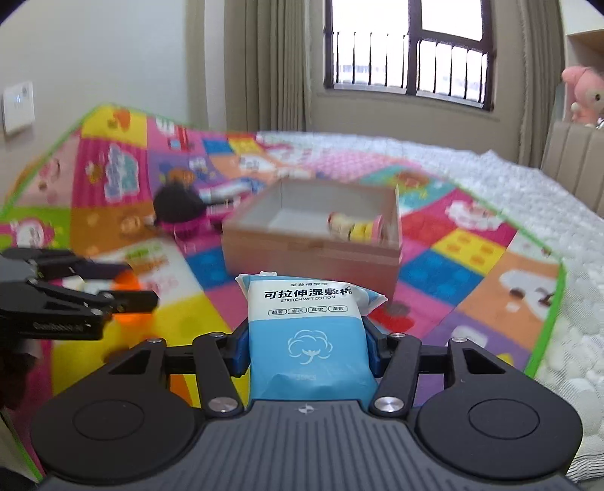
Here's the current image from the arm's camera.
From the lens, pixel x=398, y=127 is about 191.8 cm away.
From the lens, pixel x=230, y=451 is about 4.2 cm away.
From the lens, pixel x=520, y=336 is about 21.6 cm away.
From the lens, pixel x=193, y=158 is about 72.6 cm away.
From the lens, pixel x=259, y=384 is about 9.0 cm away.
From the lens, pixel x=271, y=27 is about 161.3 cm away.
